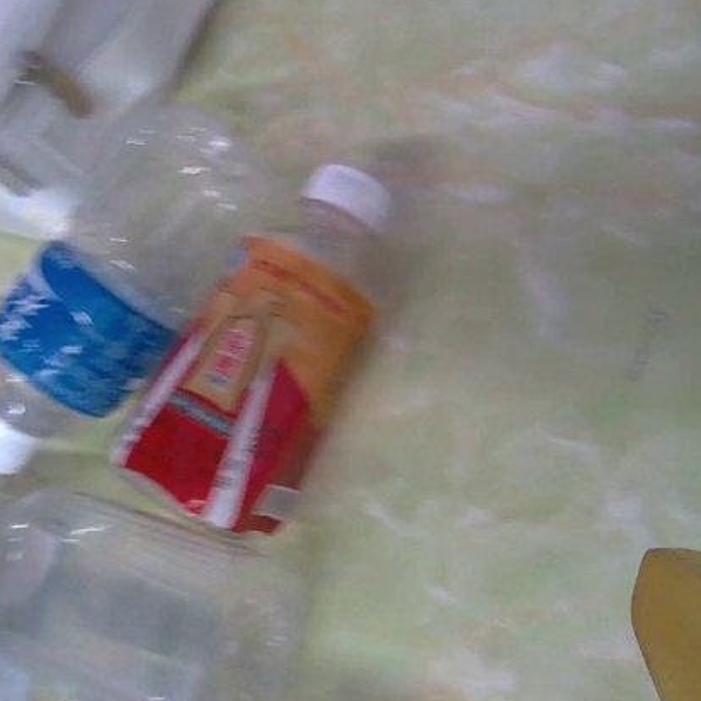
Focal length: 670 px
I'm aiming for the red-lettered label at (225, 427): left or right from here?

left

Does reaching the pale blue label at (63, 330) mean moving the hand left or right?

left

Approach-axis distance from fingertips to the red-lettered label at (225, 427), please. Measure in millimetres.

107 mm

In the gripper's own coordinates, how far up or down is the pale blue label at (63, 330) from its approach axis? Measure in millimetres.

down 29 mm

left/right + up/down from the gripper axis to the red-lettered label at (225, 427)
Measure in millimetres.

left 22 mm / down 43 mm

